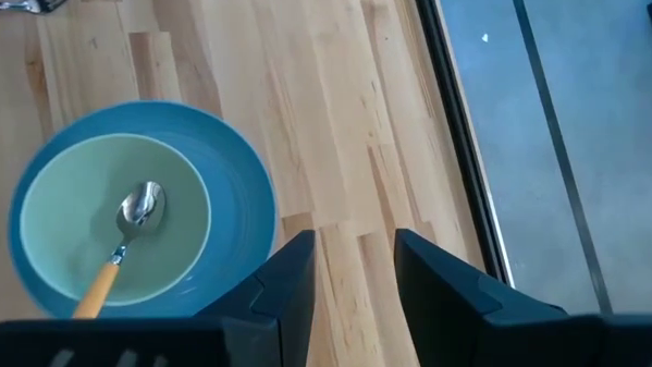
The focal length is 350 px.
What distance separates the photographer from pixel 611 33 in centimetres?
217.7

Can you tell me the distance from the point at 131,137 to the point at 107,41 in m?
0.164

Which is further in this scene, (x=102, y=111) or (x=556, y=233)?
(x=556, y=233)

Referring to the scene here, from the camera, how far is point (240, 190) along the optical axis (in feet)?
1.392

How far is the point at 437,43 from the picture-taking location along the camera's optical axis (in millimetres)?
556

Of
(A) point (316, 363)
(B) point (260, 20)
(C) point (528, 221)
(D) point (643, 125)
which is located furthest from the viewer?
(D) point (643, 125)

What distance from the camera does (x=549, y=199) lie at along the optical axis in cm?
178.7

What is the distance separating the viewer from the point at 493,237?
0.522 m

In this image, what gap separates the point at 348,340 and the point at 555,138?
1921 mm

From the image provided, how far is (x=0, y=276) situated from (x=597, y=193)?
2373 millimetres

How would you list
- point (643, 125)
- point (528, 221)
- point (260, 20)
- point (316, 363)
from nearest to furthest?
point (316, 363) → point (260, 20) → point (528, 221) → point (643, 125)

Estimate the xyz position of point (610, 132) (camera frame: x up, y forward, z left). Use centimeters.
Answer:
(29.5, 202.0, -163.4)

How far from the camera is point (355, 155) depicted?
0.487m

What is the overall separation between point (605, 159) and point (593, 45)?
0.714 metres

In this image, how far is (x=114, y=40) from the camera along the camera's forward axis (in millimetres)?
413

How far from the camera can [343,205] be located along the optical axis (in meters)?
0.468

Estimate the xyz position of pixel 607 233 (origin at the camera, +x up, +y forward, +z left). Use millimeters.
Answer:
(-267, 1875, -1505)

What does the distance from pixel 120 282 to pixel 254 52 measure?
31.5 centimetres

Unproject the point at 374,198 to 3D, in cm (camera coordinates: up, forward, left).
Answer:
(-2.1, 48.5, -6.7)

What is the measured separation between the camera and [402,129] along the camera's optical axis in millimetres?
518

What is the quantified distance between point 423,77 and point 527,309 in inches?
21.02

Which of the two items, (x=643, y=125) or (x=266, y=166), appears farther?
(x=643, y=125)

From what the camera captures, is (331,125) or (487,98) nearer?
(331,125)
